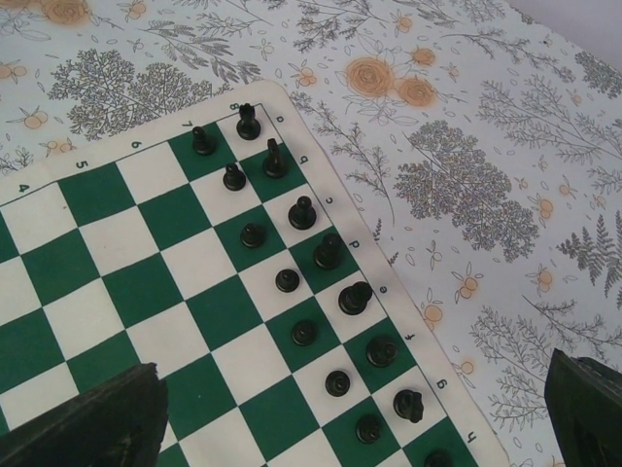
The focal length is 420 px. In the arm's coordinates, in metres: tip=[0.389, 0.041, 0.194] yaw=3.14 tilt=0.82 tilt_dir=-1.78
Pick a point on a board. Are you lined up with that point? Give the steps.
Board: pixel (69, 292)
Going straight down, the gripper lands at: (308, 388)
Error right in the picture ≈ -0.150 m
Error up in the picture ≈ 0.056 m
Picture right, in the arm's axes = (cos(yaw), sin(yaw)) = (cos(3.14), sin(3.14)) = (-1.000, 0.002)
Picture up, in the arm's axes = (-sin(yaw), cos(yaw)) = (-0.002, -1.000)
Move = error right × picture right + error up × picture up = -0.150 × (-1.000, 0.002) + 0.056 × (-0.002, -1.000) = (0.150, -0.056) m
New position = tip + move = (0.389, 0.041) + (0.150, -0.056) = (0.539, -0.015) m
Length of the move = √(0.150² + (-0.056)²) = 0.160 m
Lined up (within 0.02 m)? 0.160 ≥ 0.02, so no
